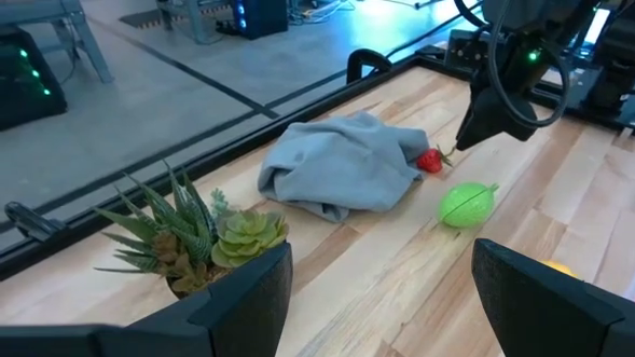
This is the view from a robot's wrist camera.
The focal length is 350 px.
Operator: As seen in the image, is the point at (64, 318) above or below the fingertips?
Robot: below
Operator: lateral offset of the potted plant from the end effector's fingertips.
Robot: 12.7 cm left
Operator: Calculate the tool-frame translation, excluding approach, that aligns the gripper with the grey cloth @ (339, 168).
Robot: 2.3 cm left, 5.6 cm down
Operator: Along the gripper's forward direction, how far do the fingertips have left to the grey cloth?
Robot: 30.3 cm
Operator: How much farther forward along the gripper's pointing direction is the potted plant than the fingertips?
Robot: 14.4 cm
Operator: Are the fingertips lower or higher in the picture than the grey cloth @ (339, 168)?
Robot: lower
